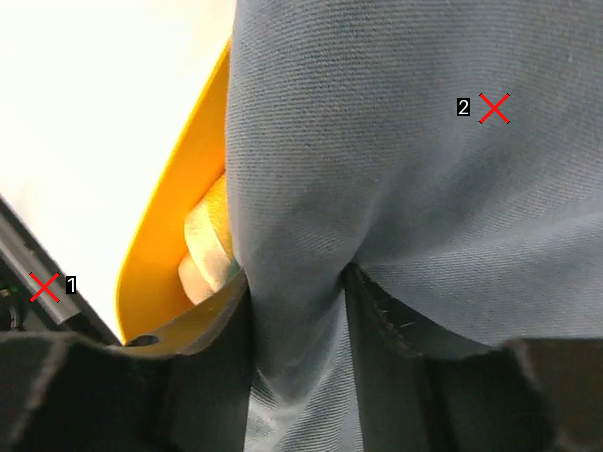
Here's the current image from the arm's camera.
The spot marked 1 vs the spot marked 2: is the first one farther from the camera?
Yes.

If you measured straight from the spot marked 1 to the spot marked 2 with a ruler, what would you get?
The real-world distance between the spot marked 1 and the spot marked 2 is approximately 0.427 metres.

